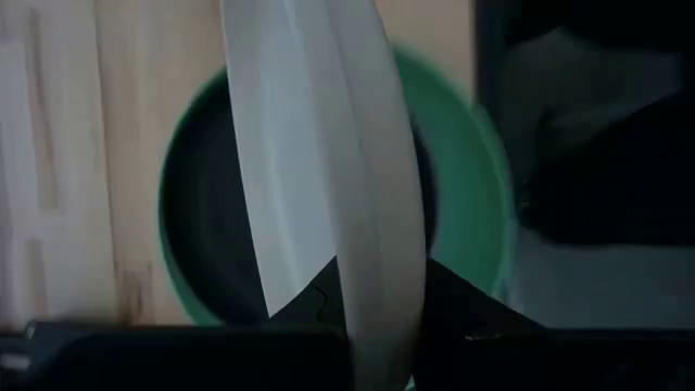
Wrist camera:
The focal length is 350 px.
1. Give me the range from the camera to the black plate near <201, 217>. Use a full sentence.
The black plate near <201, 217> sits 0.283 m from the camera.
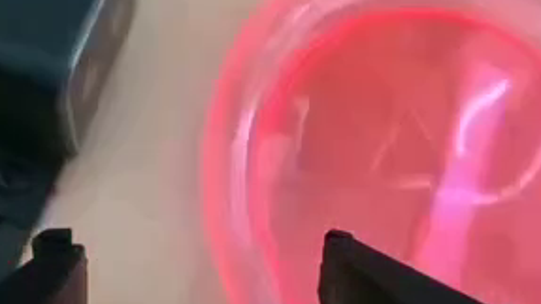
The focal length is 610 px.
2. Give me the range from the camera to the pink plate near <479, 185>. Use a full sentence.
The pink plate near <479, 185> sits 0.194 m from the camera.
